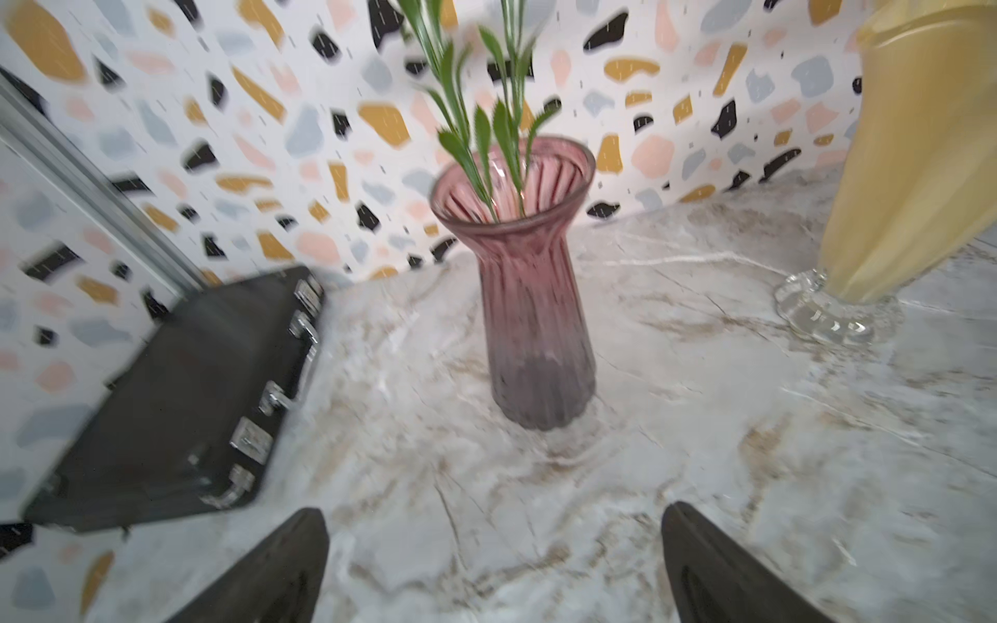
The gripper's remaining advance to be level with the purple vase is 17.7 cm.
